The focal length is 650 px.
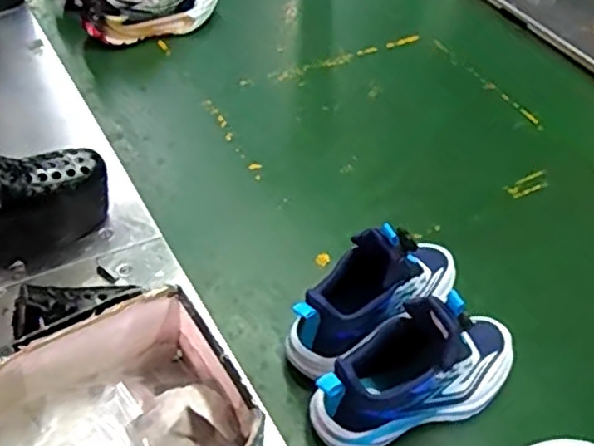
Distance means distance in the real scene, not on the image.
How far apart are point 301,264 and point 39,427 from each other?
35.9 cm

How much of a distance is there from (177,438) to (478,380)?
302 millimetres

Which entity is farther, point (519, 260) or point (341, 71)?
point (341, 71)

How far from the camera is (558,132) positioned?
3.245 ft

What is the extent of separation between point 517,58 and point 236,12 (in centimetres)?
49.4

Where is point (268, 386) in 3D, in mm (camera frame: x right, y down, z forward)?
(-28, 164, 649)

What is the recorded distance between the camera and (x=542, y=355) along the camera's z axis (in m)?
0.723

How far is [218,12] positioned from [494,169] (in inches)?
21.95

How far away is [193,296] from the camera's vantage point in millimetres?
701

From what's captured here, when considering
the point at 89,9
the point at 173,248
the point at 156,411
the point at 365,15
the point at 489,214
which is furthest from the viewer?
the point at 365,15

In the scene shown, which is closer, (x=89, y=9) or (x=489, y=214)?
(x=489, y=214)

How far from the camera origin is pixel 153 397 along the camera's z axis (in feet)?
1.737

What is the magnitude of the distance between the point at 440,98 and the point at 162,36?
0.456 m

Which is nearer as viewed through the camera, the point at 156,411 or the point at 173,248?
the point at 156,411

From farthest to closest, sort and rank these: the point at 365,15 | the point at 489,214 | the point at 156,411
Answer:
the point at 365,15 > the point at 489,214 > the point at 156,411

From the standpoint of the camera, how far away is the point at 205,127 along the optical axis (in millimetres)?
926

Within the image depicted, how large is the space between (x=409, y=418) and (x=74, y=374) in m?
0.301

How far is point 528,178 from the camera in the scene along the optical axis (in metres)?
0.914

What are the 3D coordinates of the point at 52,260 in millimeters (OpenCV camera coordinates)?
(-265, 41, 701)

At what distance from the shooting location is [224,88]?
0.997 m

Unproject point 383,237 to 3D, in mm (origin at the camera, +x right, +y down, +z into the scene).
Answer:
(81, 14, 619)

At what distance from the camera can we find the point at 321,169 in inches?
35.05

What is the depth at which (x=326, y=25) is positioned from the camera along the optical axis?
45.32 inches
